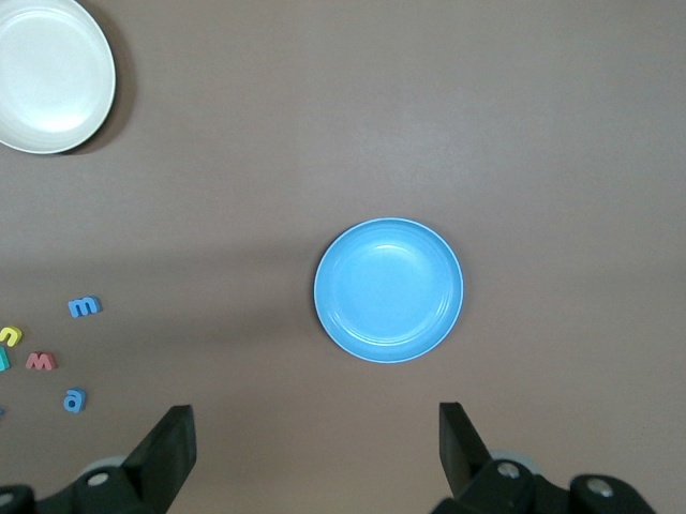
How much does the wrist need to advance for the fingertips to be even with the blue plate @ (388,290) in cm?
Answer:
Something like 40.5 cm.
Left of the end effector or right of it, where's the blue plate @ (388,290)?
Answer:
Right.
